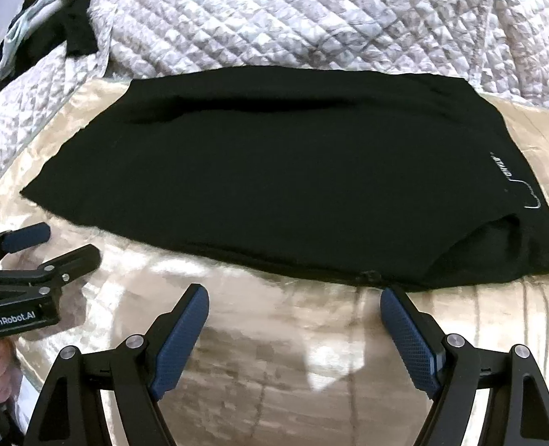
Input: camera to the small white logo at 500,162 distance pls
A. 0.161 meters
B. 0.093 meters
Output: A
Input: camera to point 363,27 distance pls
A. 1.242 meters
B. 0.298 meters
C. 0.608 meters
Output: B
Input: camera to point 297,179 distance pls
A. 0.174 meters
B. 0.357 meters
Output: A
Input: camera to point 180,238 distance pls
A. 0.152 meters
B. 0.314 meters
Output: A
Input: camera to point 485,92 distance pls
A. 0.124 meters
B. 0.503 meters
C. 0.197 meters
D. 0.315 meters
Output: D
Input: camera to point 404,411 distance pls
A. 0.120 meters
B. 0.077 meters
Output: B
